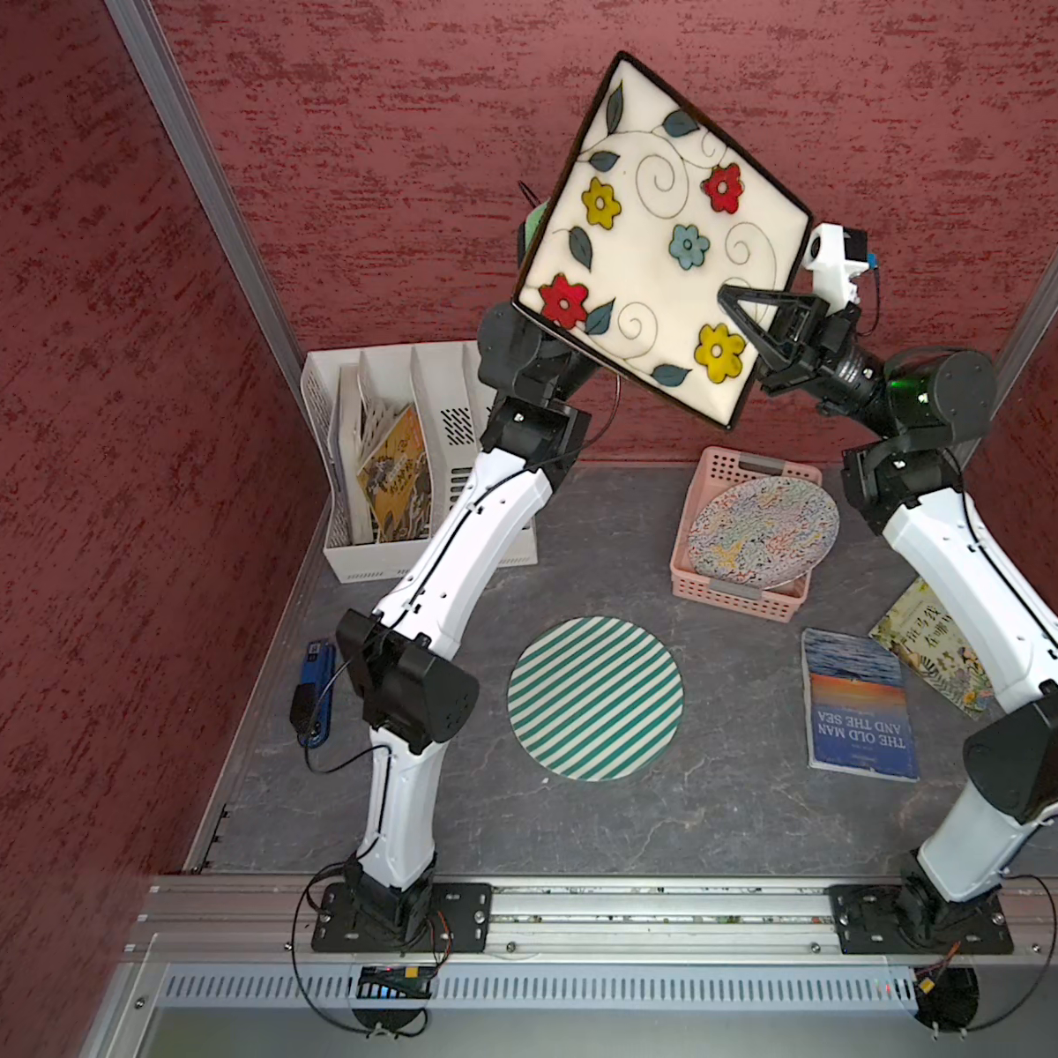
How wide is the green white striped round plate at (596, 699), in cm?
25.7
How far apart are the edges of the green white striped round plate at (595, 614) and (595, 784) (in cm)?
25.3
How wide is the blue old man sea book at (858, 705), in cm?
16.3
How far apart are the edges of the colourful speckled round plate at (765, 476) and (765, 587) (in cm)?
23.0
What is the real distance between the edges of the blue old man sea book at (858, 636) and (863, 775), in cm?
20.6
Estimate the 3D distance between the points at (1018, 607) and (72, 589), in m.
0.89
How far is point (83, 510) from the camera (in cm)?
66.8
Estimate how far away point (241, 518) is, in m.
0.95
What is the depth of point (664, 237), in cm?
50.0
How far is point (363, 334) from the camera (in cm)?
105.1
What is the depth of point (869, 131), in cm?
81.1
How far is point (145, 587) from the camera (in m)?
0.76
